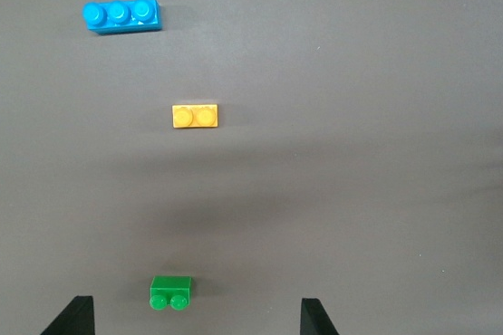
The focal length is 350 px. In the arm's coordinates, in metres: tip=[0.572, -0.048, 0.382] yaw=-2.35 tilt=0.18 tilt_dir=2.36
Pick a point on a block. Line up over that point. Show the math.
Block: at (116, 15)
Going straight down, the gripper lands at: (214, 147)
Offset right in the image ≈ -0.120 m
Offset up in the image ≈ 0.184 m
Image right, in the arm's axes = (cos(yaw), sin(yaw)) = (cos(-2.35), sin(-2.35)) = (-0.703, -0.711)
Image up, in the arm's axes = (-sin(yaw), cos(yaw)) = (0.711, -0.703)
Move = offset right * image right + offset up * image up = -0.120 * (-0.703, -0.711) + 0.184 * (0.711, -0.703) = (0.215, -0.044) m
New position = tip + move = (0.572, -0.048) + (0.215, -0.044) = (0.787, -0.092) m
Length of the move = sqrt(0.215^2 + (-0.044)^2) = 0.219 m
Lined up before moving (within 0.02 m)? 0.219 >= 0.02, so no
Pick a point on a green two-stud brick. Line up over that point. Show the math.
Green two-stud brick: at (169, 291)
Going straight down, the gripper lands at: (214, 147)
Offset right in the image ≈ -0.076 m
Offset up in the image ≈ -0.220 m
Image right, in the arm's axes = (cos(yaw), sin(yaw)) = (cos(-2.35), sin(-2.35)) = (-0.703, -0.711)
Image up, in the arm's axes = (-sin(yaw), cos(yaw)) = (0.711, -0.703)
Move = offset right * image right + offset up * image up = -0.076 * (-0.703, -0.711) + (-0.220) * (0.711, -0.703) = (-0.103, 0.209) m
New position = tip + move = (0.572, -0.048) + (-0.103, 0.209) = (0.469, 0.161) m
Length of the move = sqrt((-0.103)^2 + 0.209^2) = 0.233 m
Lined up before moving (within 0.02 m)? 0.233 >= 0.02, so no
